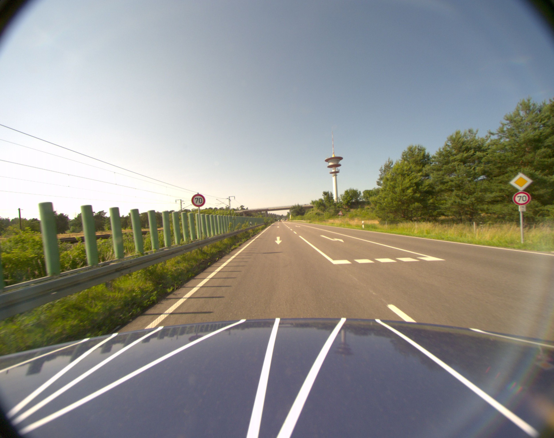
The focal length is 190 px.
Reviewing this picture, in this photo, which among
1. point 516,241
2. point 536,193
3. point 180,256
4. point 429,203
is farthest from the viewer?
point 429,203

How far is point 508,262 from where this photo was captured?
652cm

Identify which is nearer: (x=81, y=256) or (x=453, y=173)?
(x=81, y=256)

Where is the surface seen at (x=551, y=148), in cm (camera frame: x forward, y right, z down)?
(1708, 2401, -636)

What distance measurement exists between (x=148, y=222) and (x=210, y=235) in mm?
4783

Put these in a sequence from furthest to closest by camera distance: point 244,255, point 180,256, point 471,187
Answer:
point 471,187, point 244,255, point 180,256

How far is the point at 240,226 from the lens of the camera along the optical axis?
18.5 meters

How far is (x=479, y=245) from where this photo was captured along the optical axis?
31.6 feet

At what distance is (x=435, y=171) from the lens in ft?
77.3

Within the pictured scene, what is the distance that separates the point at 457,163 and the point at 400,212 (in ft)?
24.6

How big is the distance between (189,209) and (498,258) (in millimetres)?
12261

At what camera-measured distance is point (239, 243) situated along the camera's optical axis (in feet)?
41.9

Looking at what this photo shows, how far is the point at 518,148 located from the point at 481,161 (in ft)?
12.5

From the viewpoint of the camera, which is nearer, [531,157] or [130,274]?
[130,274]

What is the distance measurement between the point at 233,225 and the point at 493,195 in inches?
955

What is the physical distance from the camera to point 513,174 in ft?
58.2

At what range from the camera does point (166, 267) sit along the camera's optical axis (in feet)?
21.1

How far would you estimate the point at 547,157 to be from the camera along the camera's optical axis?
55.6ft

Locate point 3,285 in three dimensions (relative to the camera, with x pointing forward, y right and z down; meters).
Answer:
(4.73, -6.69, 1.57)

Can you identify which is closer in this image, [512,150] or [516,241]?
[516,241]

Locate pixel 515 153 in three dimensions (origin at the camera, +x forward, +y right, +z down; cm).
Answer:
(1824, 2226, -637)

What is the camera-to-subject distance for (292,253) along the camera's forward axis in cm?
933

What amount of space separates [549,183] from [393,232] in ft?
36.6
